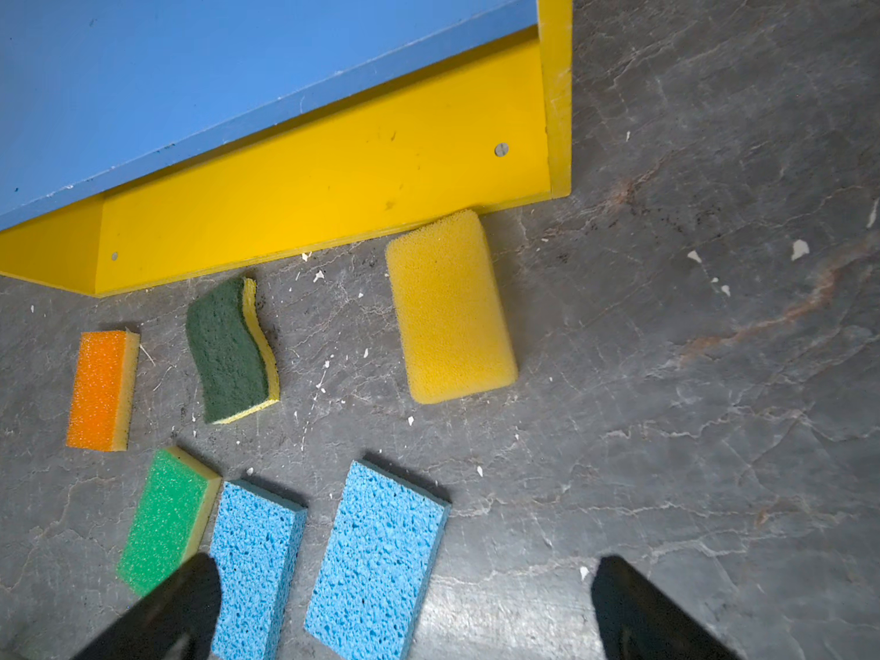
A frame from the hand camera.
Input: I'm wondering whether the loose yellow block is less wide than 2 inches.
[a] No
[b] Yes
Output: [a] No
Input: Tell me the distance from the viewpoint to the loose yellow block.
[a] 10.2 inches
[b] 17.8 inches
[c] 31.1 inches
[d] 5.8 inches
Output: [a] 10.2 inches
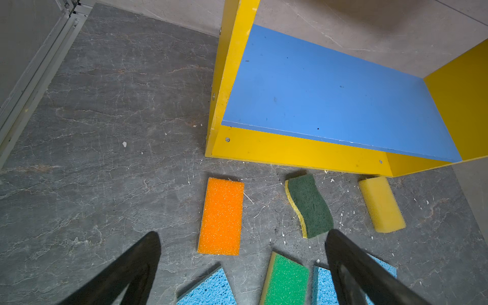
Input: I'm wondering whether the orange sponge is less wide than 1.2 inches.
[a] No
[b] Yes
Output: [a] No
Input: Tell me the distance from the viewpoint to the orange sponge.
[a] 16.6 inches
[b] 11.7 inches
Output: [b] 11.7 inches
